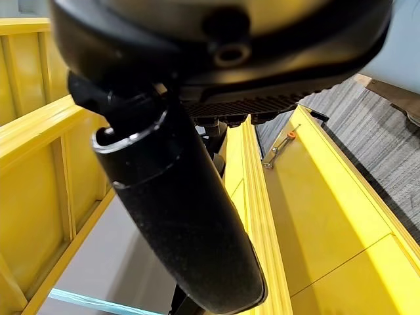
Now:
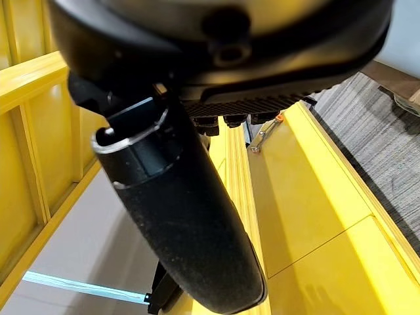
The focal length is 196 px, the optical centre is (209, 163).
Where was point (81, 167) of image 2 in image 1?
[105, 187]
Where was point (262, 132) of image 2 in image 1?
[274, 148]
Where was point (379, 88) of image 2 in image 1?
[391, 105]
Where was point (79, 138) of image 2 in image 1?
hidden
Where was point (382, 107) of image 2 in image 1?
[396, 124]
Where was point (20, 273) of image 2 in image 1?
[47, 289]
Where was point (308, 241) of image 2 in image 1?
[327, 260]
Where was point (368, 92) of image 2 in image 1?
[380, 108]
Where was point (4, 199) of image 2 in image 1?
[39, 219]
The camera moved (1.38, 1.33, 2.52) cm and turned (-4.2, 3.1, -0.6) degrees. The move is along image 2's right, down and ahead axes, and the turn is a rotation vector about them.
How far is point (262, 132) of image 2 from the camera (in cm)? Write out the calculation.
In image 1: (274, 148)
Lens distortion: small
Without the rotation = (274, 148) rotated by (4.2, -3.1, 0.6) degrees = (263, 134)
Disparity in y = 134 - 132 = 2 px, too small to triangulate
Estimated depth ≈ 119.4 cm
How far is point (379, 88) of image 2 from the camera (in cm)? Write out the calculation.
In image 1: (391, 105)
Lens distortion: small
Without the rotation = (391, 105) rotated by (4.2, -3.1, 0.6) degrees = (377, 94)
Disparity in y = 94 - 88 = 6 px, too small to triangulate
Estimated depth ≈ 79.3 cm
